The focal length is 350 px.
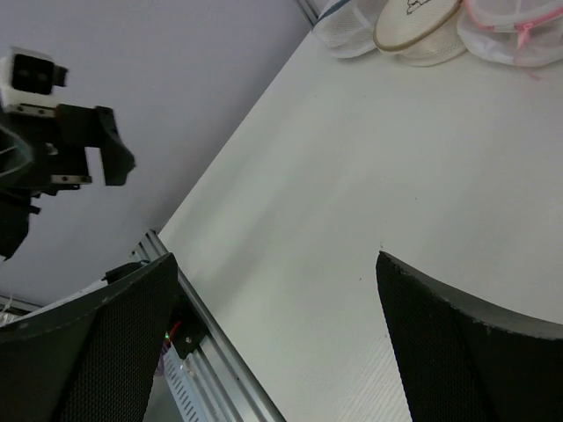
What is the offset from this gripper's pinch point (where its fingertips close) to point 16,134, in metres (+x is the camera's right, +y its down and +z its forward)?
(-0.233, -0.089, 0.154)

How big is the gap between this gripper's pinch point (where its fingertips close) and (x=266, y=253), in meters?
0.46

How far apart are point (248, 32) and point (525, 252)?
2.569 ft

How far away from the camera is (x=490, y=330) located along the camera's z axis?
0.07m

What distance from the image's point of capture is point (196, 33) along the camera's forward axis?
799mm

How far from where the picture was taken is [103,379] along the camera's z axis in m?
0.09

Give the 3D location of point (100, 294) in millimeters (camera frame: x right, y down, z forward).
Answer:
(-52, 24, 99)

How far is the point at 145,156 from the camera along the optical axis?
33.15 inches

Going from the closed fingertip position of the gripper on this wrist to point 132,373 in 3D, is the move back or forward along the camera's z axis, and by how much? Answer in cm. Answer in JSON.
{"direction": "back", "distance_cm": 4.6}

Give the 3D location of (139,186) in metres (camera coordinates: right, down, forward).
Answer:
(-0.354, -0.063, 0.863)

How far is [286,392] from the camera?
462mm

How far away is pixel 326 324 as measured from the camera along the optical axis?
47.4 cm

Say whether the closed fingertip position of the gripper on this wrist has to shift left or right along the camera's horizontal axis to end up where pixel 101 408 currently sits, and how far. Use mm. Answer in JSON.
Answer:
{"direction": "left", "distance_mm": 43}

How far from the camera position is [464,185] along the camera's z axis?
446 mm

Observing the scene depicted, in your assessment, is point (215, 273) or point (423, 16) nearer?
point (423, 16)

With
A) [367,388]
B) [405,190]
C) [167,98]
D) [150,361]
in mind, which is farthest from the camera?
[167,98]

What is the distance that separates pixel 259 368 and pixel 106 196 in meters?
0.57

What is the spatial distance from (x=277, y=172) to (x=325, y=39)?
0.908 feet

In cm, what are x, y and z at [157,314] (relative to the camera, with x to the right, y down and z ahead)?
(-4.4, 3.7, 12.3)

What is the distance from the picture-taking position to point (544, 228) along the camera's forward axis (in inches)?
14.54

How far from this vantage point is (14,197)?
41.7 centimetres

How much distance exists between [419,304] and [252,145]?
73.0 cm

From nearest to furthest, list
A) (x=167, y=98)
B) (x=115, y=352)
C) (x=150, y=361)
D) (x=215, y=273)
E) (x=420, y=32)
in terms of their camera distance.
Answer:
(x=115, y=352)
(x=150, y=361)
(x=420, y=32)
(x=215, y=273)
(x=167, y=98)

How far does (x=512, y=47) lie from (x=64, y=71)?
571 millimetres

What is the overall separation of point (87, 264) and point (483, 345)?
3.154ft

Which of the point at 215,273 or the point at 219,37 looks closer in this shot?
the point at 215,273
